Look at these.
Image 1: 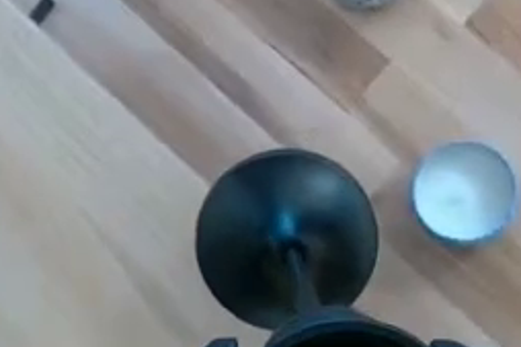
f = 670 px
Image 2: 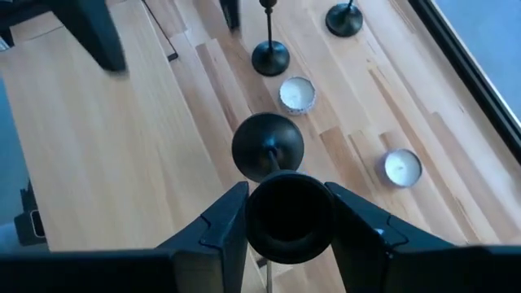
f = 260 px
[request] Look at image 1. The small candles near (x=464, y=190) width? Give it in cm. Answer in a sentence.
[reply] The physical width of the small candles near (x=464, y=190) comes out to 6.0 centimetres.
